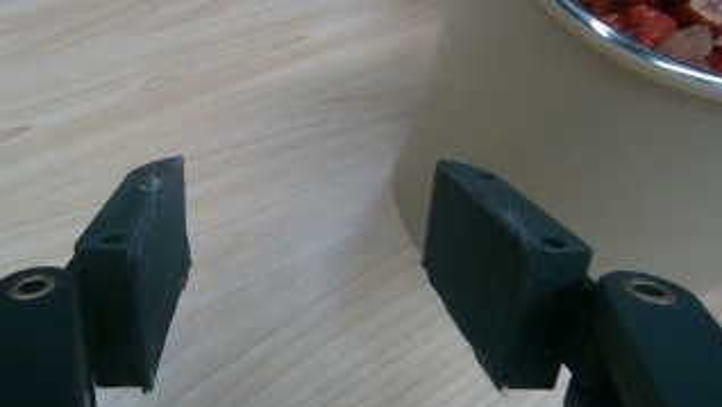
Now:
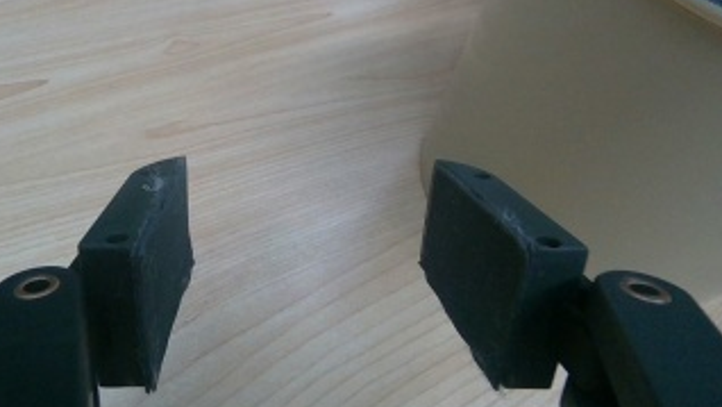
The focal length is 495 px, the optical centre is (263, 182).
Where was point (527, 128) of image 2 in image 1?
[483, 154]
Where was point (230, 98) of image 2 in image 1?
[207, 131]
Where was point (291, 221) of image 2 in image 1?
[269, 251]
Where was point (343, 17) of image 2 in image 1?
[318, 38]
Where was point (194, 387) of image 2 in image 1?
out of view
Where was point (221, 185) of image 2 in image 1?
[200, 219]
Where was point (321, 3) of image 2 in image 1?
[295, 26]
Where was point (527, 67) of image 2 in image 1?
[477, 96]
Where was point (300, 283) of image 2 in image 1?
[279, 313]
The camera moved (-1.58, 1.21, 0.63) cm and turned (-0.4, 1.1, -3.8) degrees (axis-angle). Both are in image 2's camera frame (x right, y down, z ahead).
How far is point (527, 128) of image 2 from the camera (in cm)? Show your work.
In image 1: (483, 154)
Lens distortion: small
Without the rotation = (483, 154) rotated by (0.4, -1.1, 3.8) degrees = (473, 165)
Disparity in x = 473 - 527 = -54 px
Pixels from centre = 473 - 263 = 210 px
Depth = (focal length · move right - pixels from centre · move ahead) / disparity = (495 · (-1.58) - 210 · 0.63) / (-54) = (-782.1 - 132.3) / (-54) = -914.4 / (-54) = 16.9 cm
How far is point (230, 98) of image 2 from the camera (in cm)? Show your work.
In image 1: (207, 131)
Lens distortion: small
Without the rotation = (207, 131) rotated by (0.4, -1.1, 3.8) degrees = (201, 123)
Disparity in x = 201 - 230 = -29 px
Pixels from centre = 201 - 263 = -62 px
Depth = (focal length · move right - pixels from centre · move ahead) / disparity = (495 · (-1.58) - (-62) · 0.63) / (-29) = (-782.1 - (-39.06)) / (-29) = -743.04 / (-29) = 25.6 cm
